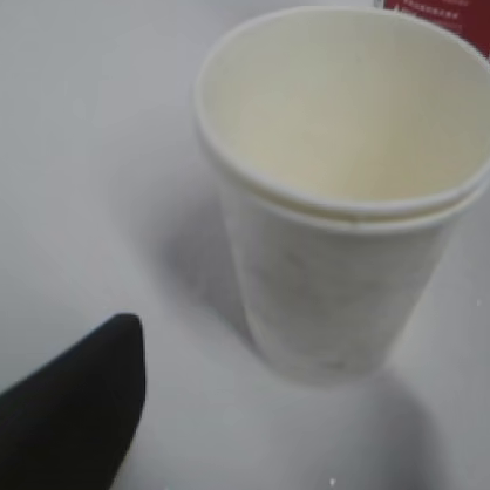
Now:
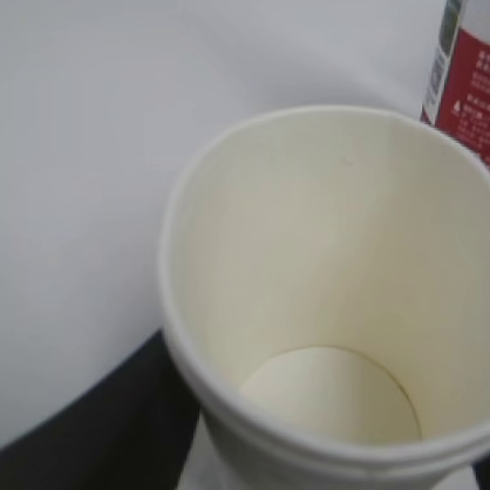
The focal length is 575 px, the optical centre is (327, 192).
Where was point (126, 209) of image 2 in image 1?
[113, 118]
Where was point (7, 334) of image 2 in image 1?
[16, 215]
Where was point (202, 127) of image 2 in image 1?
[180, 49]
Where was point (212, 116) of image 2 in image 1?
[190, 40]
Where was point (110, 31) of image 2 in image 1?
out of view
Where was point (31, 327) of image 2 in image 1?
[36, 210]
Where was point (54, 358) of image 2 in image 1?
[57, 232]
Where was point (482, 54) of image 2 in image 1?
out of view
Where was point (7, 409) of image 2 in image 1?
[20, 270]
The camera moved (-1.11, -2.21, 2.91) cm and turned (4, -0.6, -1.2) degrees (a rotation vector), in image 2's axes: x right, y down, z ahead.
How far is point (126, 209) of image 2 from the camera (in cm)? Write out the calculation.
Match in image 1: (113, 118)
Lens distortion: small
Corrected for the turn = (113, 118) rotated by (-4, 0.6, 1.2) degrees = (122, 154)
Shift in y = 154 − 209 = -55 px
Pixels from centre = 154 − 192 = -38 px
Depth = (focal length × move down − pixels from centre × move ahead) ÷ shift = (575 × (-2.21) − (-38) × 2.91) ÷ (-55) = (-1270.75 − (-110.58)) ÷ (-55) = -1160.17 ÷ (-55) = 21.1 cm
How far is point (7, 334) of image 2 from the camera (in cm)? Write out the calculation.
Match in image 1: (16, 215)
Lens distortion: small
Corrected for the turn = (16, 215) rotated by (-4, 0.6, 1.2) degrees = (21, 249)
Shift in y = 249 − 334 = -85 px
Pixels from centre = 249 − 192 = 57 px
Depth = (focal length × move down − pixels from centre × move ahead) ÷ shift = (575 × (-2.21) − 57 × 2.91) ÷ (-85) = (-1270.75 − 165.87) ÷ (-85) = -1436.62 ÷ (-85) = 16.9 cm
